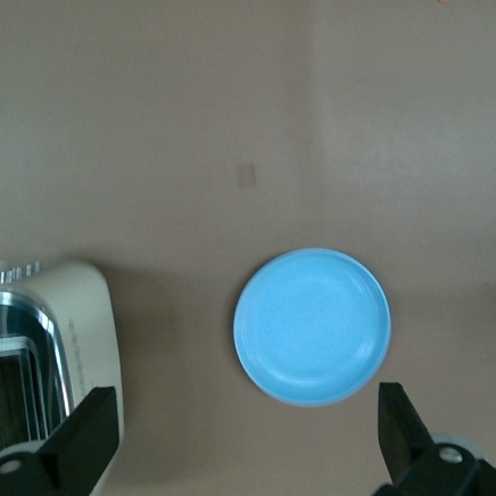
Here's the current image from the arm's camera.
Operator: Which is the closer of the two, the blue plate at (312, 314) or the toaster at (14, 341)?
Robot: the toaster
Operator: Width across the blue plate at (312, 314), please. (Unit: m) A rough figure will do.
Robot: approximately 0.20m
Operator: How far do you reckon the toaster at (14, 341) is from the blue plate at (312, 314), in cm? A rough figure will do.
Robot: approximately 33cm
